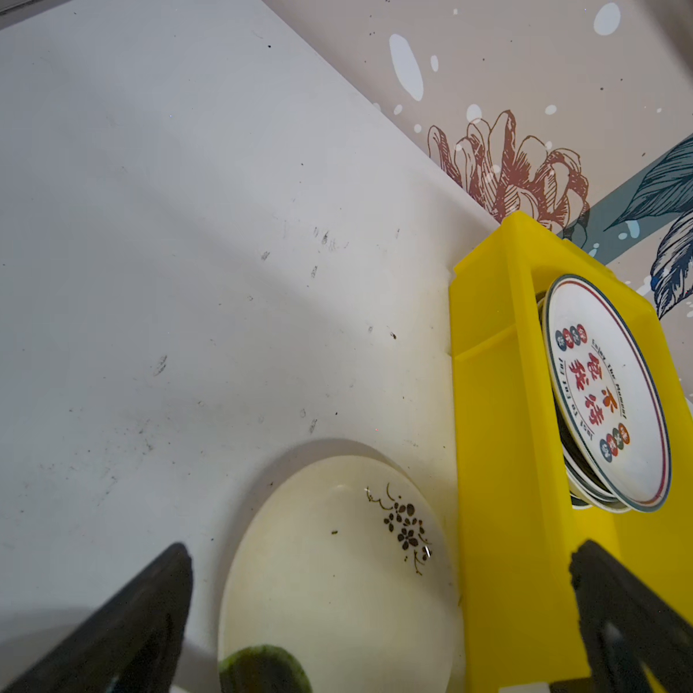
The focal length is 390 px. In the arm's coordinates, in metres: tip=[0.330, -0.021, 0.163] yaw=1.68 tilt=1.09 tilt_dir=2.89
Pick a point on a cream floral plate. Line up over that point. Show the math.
Cream floral plate: at (338, 602)
Going straight down, the gripper lands at: (212, 570)
Error right in the image ≈ 0.073 m
Error up in the image ≈ -0.016 m
Image right, in the arm's axes = (cos(yaw), sin(yaw)) = (cos(1.68), sin(1.68)) = (-0.109, 0.994)
Image up, in the arm's axes = (-sin(yaw), cos(yaw)) = (-0.994, -0.109)
Move = error right × image right + error up × image up = 0.073 × (-0.109, 0.994) + (-0.016) × (-0.994, -0.109) = (0.008, 0.074) m
Target = tip + move = (0.330, -0.021) + (0.008, 0.074) = (0.338, 0.053) m
Length of the move = √(0.008² + 0.074²) = 0.074 m
Already lined up (within 0.02 m)? 0.074 ≥ 0.02, so no
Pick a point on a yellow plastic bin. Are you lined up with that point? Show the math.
Yellow plastic bin: at (523, 530)
Going straight down, the gripper lands at: (212, 570)
Error right in the image ≈ 0.171 m
Error up in the image ≈ 0.019 m
Image right, in the arm's axes = (cos(yaw), sin(yaw)) = (cos(1.68), sin(1.68)) = (-0.109, 0.994)
Image up, in the arm's axes = (-sin(yaw), cos(yaw)) = (-0.994, -0.109)
Move = error right × image right + error up × image up = 0.171 × (-0.109, 0.994) + 0.019 × (-0.994, -0.109) = (-0.038, 0.168) m
Target = tip + move = (0.330, -0.021) + (-0.038, 0.168) = (0.292, 0.147) m
Length of the move = √((-0.038)² + 0.168²) = 0.172 m
Lined up (within 0.02 m)? 0.172 ≥ 0.02, so no
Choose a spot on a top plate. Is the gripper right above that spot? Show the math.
Top plate: at (608, 400)
Going straight down, the gripper lands at: (212, 570)
Error right in the image ≈ 0.316 m
Error up in the image ≈ 0.129 m
Image right, in the arm's axes = (cos(yaw), sin(yaw)) = (cos(1.68), sin(1.68)) = (-0.109, 0.994)
Image up, in the arm's axes = (-sin(yaw), cos(yaw)) = (-0.994, -0.109)
Move = error right × image right + error up × image up = 0.316 × (-0.109, 0.994) + 0.129 × (-0.994, -0.109) = (-0.163, 0.300) m
Target = tip + move = (0.330, -0.021) + (-0.163, 0.300) = (0.167, 0.279) m
Length of the move = √((-0.163)² + 0.300²) = 0.341 m
Lined up (within 0.02 m)? 0.341 ≥ 0.02, so no
